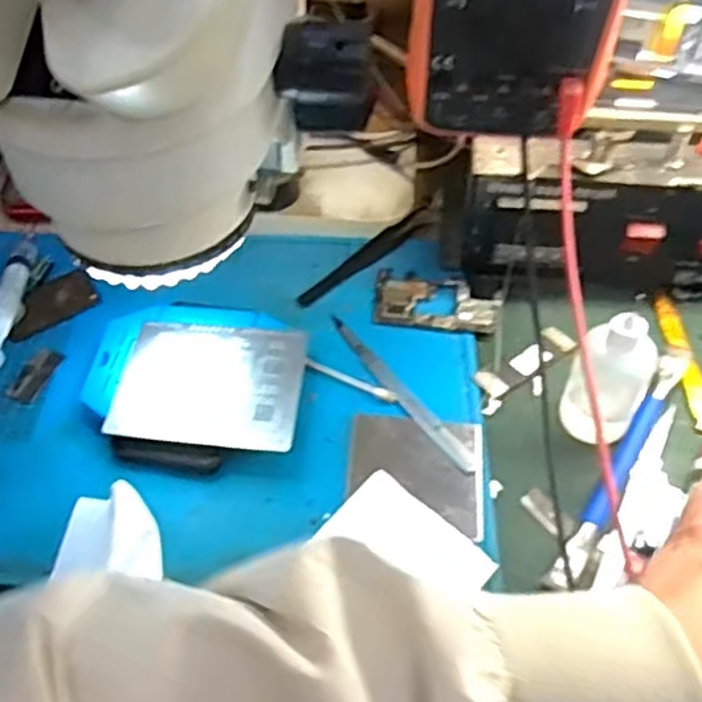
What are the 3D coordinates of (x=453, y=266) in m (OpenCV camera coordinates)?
(0.065, -0.055, 0.494)

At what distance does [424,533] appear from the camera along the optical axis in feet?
1.265

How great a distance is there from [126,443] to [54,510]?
0.049 meters

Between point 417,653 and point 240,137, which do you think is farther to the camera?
point 240,137

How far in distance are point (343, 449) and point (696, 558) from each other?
17.2cm

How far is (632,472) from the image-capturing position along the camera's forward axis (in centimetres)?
41.1

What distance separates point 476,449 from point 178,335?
0.586 ft

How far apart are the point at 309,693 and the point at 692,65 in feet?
1.336

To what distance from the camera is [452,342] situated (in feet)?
1.529

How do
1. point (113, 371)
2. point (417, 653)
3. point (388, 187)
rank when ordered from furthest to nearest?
point (388, 187) > point (113, 371) > point (417, 653)

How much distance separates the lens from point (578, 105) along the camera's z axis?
1.152 feet

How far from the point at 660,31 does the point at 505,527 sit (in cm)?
31.6

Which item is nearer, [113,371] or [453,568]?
[453,568]

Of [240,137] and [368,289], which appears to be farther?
[368,289]

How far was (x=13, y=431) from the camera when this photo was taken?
0.421 meters

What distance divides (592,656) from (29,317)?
0.367m

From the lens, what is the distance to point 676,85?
44.0cm

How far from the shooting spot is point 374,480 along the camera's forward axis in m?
0.401

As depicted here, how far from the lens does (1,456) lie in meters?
0.411

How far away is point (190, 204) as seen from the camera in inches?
10.89

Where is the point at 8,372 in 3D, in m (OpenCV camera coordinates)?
(-0.208, 0.014, 0.446)

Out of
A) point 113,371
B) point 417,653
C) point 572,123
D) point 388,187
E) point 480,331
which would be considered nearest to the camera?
point 417,653

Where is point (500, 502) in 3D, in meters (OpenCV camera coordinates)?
(0.074, 0.075, 0.403)
